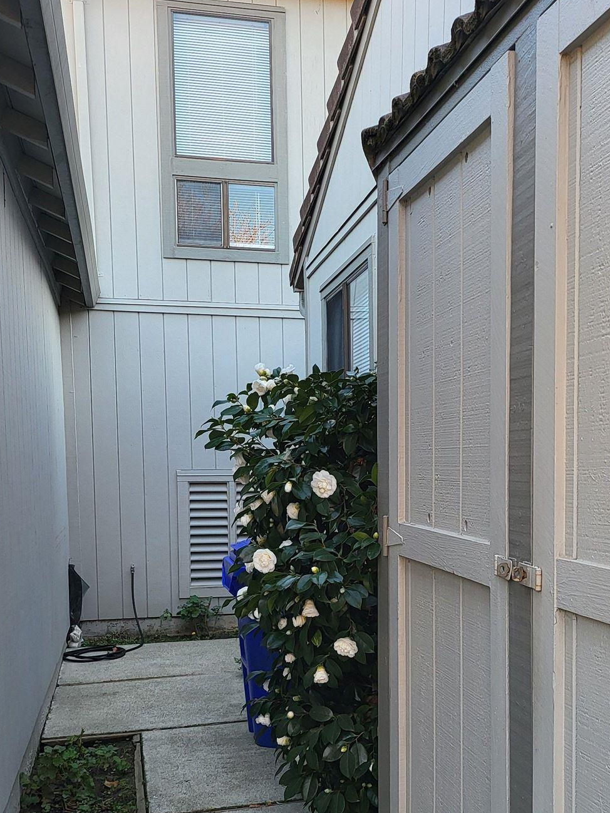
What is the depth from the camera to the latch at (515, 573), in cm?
185.6
